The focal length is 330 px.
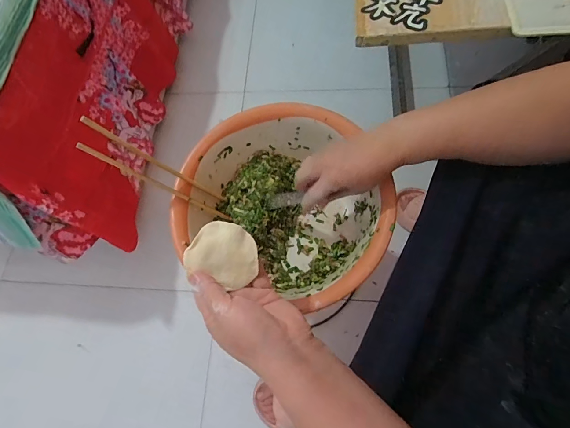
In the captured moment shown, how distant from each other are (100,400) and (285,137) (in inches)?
29.01

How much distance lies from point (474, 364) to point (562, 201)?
19.8 centimetres

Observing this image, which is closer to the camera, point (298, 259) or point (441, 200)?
point (441, 200)

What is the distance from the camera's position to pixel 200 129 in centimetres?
102.5

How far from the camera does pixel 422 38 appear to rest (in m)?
0.357

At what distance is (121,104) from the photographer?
769 millimetres

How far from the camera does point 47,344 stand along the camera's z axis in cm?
83.1

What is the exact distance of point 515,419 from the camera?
0.341m

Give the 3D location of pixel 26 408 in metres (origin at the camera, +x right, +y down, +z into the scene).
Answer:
(-0.590, 0.443, 0.785)

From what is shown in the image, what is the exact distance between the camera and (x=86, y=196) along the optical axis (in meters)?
0.662

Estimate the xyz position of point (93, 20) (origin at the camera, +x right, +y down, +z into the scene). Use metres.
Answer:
(-0.405, -0.410, 0.693)

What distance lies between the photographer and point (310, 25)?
1106 millimetres

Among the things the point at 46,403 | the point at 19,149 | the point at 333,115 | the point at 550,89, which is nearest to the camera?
the point at 550,89

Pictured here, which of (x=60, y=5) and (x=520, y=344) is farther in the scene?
(x=60, y=5)

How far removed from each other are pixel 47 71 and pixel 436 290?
0.729 meters

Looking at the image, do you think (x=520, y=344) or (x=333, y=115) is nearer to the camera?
(x=520, y=344)

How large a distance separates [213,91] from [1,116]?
59.8cm

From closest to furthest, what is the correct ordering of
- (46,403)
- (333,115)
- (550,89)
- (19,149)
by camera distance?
(550,89)
(333,115)
(19,149)
(46,403)

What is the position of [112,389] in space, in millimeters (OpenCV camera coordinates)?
(-397, 401, 789)

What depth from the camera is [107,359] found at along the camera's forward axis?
2.646 feet

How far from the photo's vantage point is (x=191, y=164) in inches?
18.62

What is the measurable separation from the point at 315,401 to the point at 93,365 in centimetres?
75.7

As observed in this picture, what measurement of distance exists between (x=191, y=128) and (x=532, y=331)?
940mm
